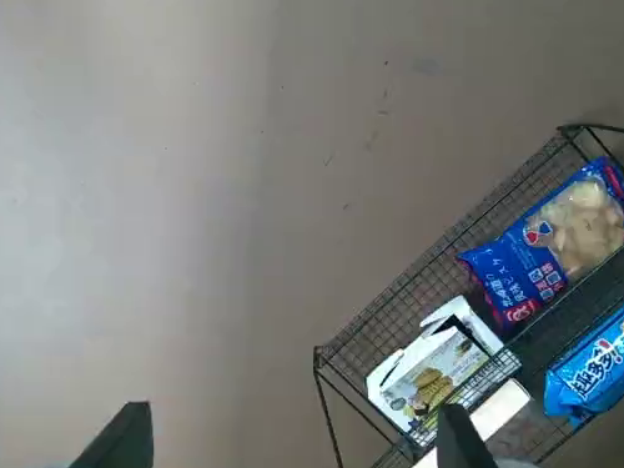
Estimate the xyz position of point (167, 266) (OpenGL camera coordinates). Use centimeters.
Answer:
(-17.5, -4.0, -59.3)

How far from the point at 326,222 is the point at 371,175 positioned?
3.03 inches

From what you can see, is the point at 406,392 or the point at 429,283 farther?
the point at 429,283

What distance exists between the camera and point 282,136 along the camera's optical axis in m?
0.565

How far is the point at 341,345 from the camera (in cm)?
59.5

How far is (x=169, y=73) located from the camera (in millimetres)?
558

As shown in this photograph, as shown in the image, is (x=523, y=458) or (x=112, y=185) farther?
(x=112, y=185)

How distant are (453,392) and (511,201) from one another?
9.04 inches

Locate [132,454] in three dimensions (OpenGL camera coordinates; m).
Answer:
(-0.046, -0.057, -0.125)

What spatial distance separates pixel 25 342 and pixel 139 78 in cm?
36.1

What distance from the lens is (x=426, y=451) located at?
518 mm

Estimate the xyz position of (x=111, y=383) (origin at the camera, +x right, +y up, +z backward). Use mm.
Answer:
(-255, -191, -619)

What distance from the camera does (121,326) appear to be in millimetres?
607

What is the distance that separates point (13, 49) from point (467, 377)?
0.631 m

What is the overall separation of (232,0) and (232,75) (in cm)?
8.1

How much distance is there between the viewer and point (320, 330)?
596 mm

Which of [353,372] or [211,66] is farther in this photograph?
[353,372]

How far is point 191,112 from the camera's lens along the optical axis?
22.22 inches

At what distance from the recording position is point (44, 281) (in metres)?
0.602

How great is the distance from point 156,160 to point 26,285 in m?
0.229

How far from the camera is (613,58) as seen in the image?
0.535 metres
